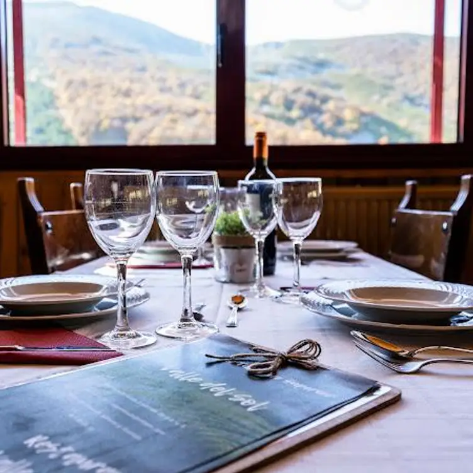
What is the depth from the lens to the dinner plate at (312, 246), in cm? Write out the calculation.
Edge pixels: (277, 246), (357, 245)
True span across the line of sight ≈ 21.8 cm
Span in the image = √((357 - 277)² + (246 - 245)²) = 80 px
Focal length ≈ 620 px
Distance = focal length × true span / span in the image = 620 × 21.8 / 80 = 168.9 cm
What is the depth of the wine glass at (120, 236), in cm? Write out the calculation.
Edge pixels: (119, 168), (120, 349)
True span across the line of sight ≈ 19.8 cm
Span in the image = √((120 - 119)² + (349 - 168)²) = 181 px
Distance = focal length × true span / span in the image = 620 × 19.8 / 181 = 67.8 cm
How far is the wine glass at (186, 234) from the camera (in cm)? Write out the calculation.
Edge pixels: (187, 170), (187, 340)
True span across the line of sight ≈ 20.0 cm
Span in the image = 340 - 170 = 170 px
Distance = focal length × true span / span in the image = 620 × 20.0 / 170 = 72.9 cm
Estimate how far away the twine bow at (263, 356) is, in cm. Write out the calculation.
Edge pixels: (207, 363), (321, 349)
True span across the line of sight ≈ 10.4 cm
Span in the image = √((321 - 207)² + (363 - 349)²) = 115 px
Distance = focal length × true span / span in the image = 620 × 10.4 / 115 = 56.1 cm
